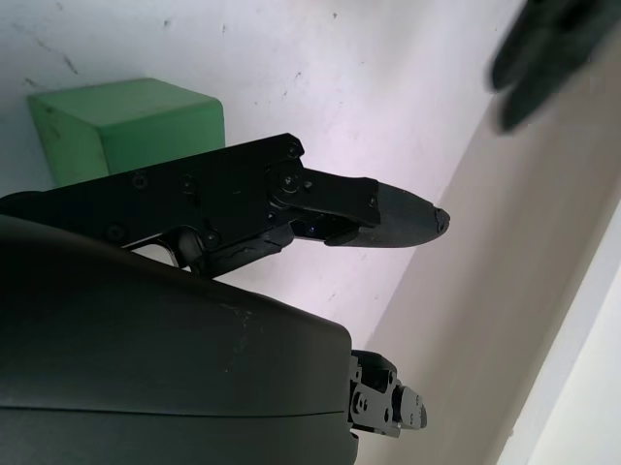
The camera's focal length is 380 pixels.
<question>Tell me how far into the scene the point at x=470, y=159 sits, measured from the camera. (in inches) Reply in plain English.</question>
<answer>25.8 inches, roughly.</answer>
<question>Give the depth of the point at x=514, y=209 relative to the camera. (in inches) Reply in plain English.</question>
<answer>Around 28.0 inches.</answer>
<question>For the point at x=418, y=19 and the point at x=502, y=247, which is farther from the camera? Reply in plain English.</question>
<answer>The point at x=502, y=247 lies farther out.</answer>
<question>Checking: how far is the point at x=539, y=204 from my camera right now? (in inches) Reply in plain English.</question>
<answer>Depth: 27.8 inches.</answer>
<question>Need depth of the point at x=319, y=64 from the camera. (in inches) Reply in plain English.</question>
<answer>The depth is 10.1 inches.</answer>
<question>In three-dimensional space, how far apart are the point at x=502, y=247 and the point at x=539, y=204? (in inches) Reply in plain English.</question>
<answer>Estimated: 4.3 inches.</answer>
